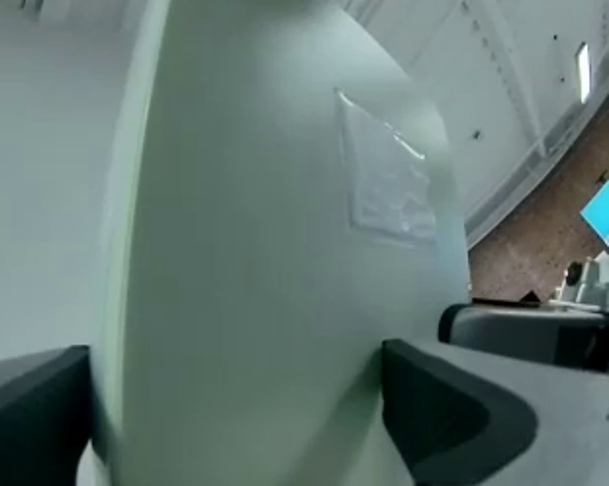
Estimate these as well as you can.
distance pixel (470, 112) and the case @ (247, 357)
Answer in millimeters. Leave out the unit. 3535
Compare the depth of pixel (470, 112) and the case @ (247, 357); which is closer to the camera? case @ (247, 357)
Would you say pixel (259, 298) is behind pixel (490, 341), depth-wise, from the camera's view? True or false? false
Which one's further back, pixel (472, 183) or pixel (498, 57)? pixel (472, 183)
For this image, determine the depth of pixel (275, 140). Answer in millimeters. Leave out the unit. 108
What's the z-distance of pixel (222, 149) from the camera? Answer in millimeters. Leave out the unit. 95
Report the point-to-point distance between pixel (259, 298) and pixel (472, 183). Answer in millimeters. Leave out the unit. 4939
